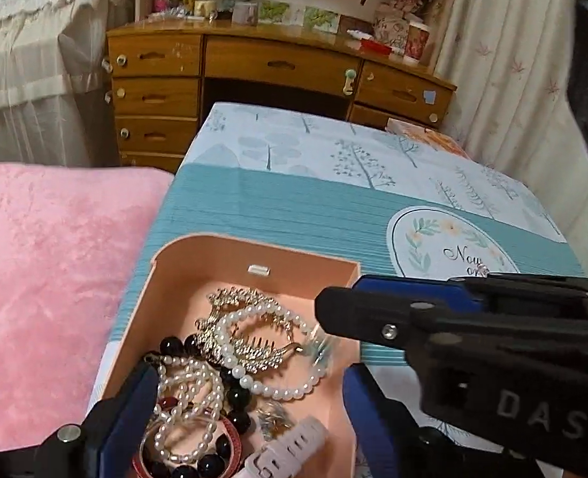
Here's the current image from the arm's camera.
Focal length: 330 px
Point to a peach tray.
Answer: 162,290
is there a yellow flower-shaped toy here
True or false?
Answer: false
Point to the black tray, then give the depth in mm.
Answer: I don't see the black tray anywhere in the frame.
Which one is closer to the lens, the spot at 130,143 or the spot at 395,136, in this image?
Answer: the spot at 395,136
